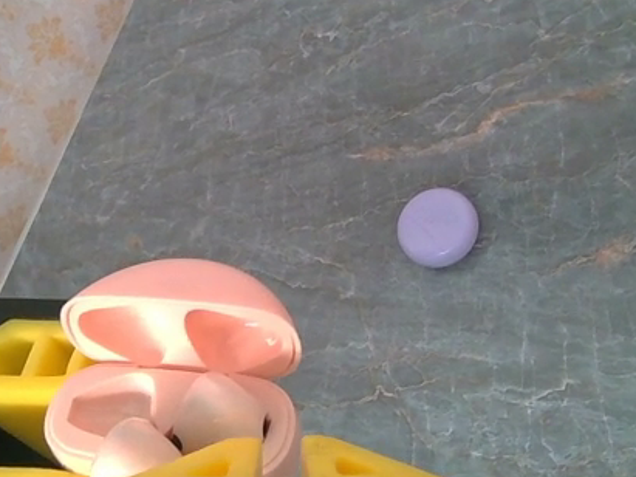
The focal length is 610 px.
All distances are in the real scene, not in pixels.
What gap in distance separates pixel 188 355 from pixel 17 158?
2.188 ft

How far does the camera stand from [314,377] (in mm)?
398

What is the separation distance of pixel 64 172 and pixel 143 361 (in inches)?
22.40

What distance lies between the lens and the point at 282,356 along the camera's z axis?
0.116m

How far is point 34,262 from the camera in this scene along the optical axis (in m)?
0.606

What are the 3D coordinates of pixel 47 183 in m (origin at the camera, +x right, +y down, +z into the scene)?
(-0.333, -0.067, 0.722)

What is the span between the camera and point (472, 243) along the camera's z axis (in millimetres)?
363

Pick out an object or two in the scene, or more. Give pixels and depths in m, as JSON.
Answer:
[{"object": "light-purple round disc", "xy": [438, 226], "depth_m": 0.367}]

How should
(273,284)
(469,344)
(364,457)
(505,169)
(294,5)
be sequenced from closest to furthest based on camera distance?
(364,457) → (469,344) → (505,169) → (273,284) → (294,5)

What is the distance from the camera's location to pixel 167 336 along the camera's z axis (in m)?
0.117

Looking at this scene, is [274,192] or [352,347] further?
[274,192]

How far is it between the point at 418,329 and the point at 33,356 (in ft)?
0.895

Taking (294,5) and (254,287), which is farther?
(294,5)

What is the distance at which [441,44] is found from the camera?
0.433 meters

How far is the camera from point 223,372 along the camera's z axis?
4.73 inches

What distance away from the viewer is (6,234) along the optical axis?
0.699 meters

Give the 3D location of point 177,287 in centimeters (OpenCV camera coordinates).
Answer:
(-2.6, 0.9, 11.2)

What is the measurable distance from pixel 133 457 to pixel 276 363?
0.104ft
